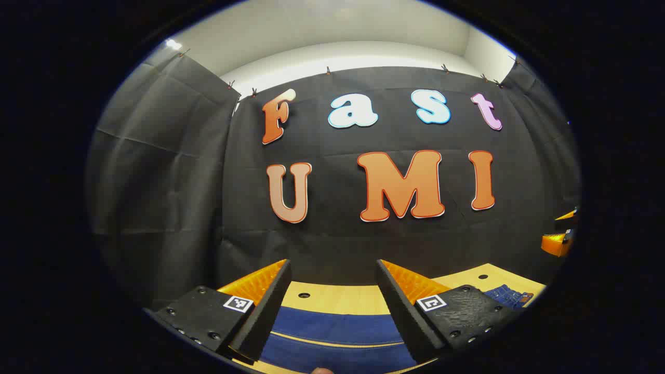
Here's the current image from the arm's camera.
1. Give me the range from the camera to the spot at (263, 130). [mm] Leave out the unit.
851
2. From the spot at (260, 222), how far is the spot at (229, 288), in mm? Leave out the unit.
807
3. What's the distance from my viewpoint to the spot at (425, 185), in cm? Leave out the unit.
63.8
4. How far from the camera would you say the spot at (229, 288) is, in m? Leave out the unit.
0.077
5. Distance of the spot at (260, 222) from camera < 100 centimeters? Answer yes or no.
yes
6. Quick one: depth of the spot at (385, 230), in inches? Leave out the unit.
27.6
